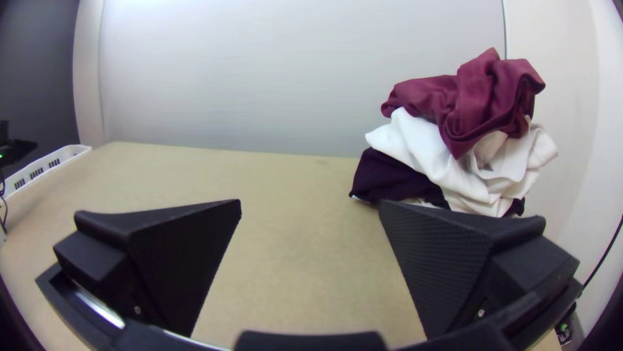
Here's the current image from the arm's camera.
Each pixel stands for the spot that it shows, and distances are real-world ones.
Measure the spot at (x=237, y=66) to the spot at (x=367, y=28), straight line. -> About 41.9 cm.
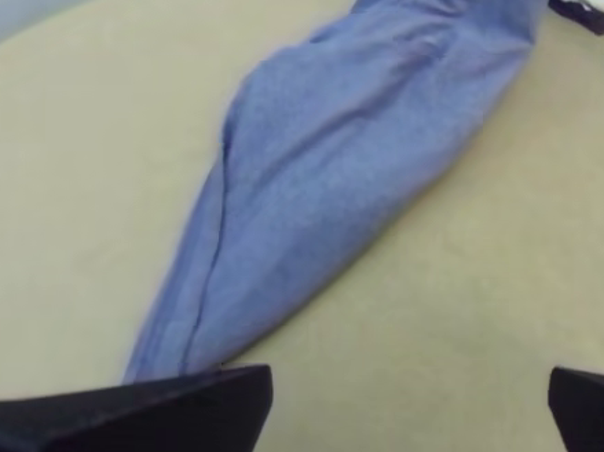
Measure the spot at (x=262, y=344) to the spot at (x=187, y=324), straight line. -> About 4.0 cm.
